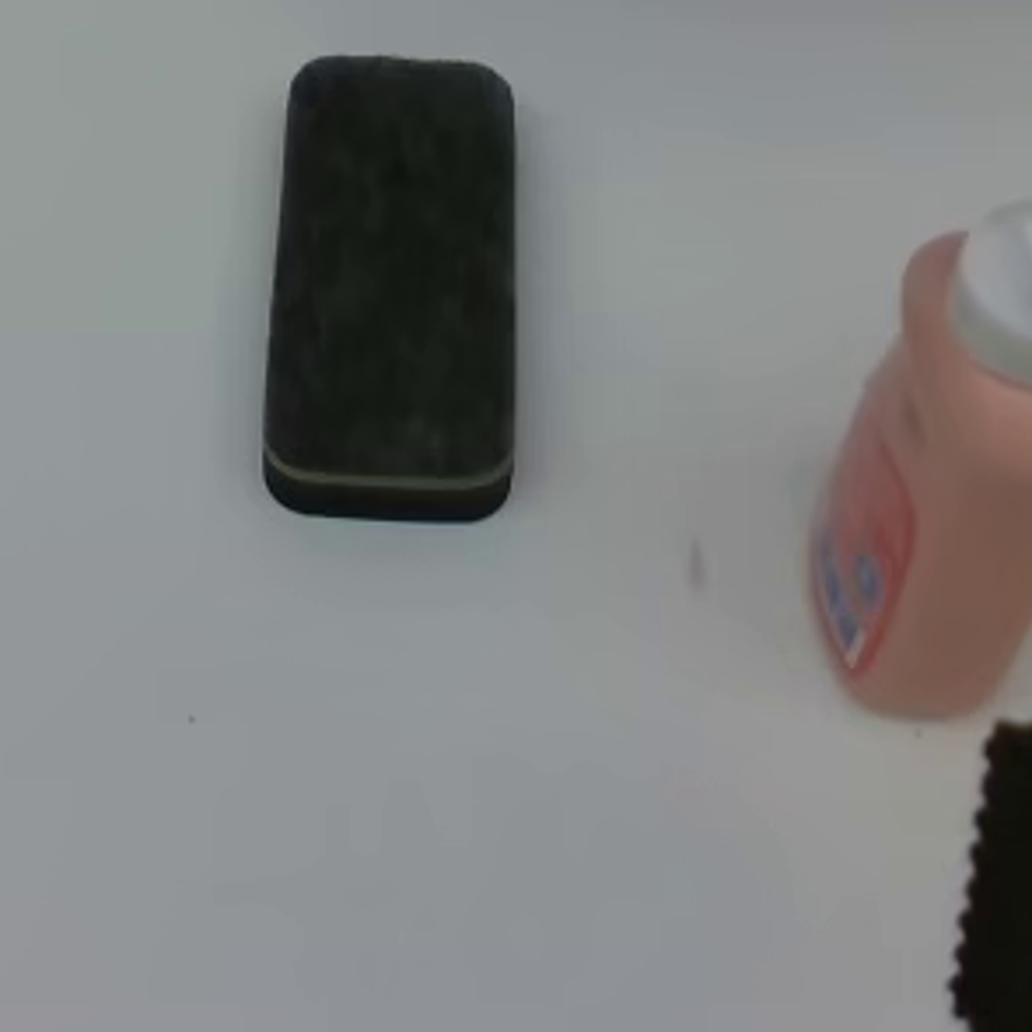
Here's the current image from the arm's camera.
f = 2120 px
Question: From the camera's view, to reach the eraser, which way must the pink bottle travel horizontally?
A: right
B: left
Answer: B

Question: Is the eraser too wide to be grasped by fingers that can open only to 24 millimeters?
A: No
B: Yes
Answer: B

Question: Regarding the picture, is the pink bottle down or up from the eraser?
A: down
B: up
Answer: A

